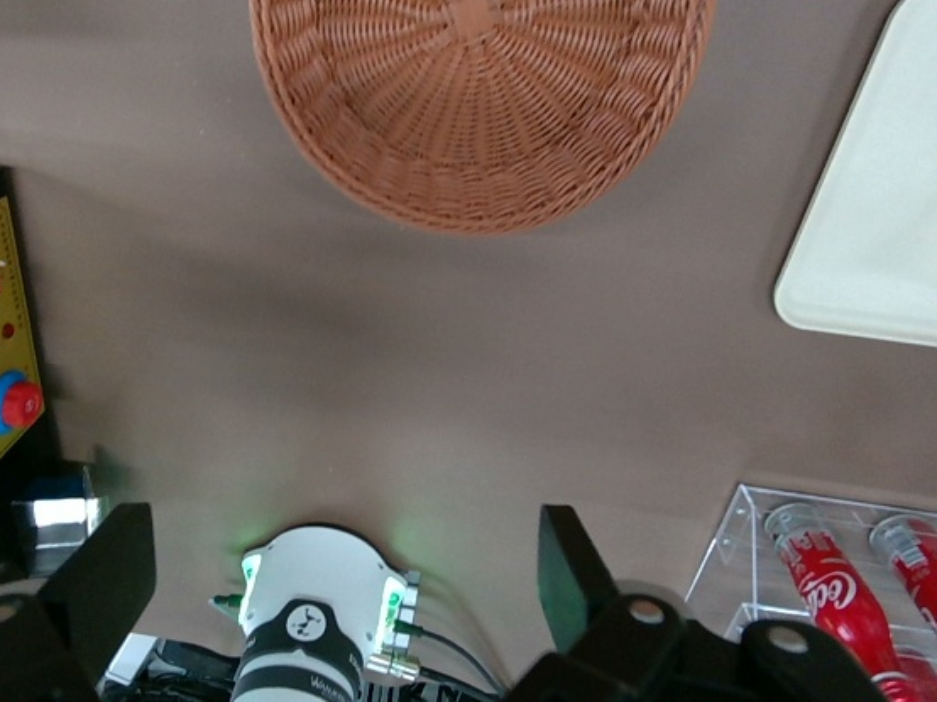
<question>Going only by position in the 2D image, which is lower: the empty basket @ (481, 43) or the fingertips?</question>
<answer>the fingertips</answer>
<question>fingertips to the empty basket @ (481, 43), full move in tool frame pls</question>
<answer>right by 7.2 cm / up by 18.6 cm / forward by 34.0 cm</answer>
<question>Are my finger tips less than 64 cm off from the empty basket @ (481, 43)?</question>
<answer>yes</answer>
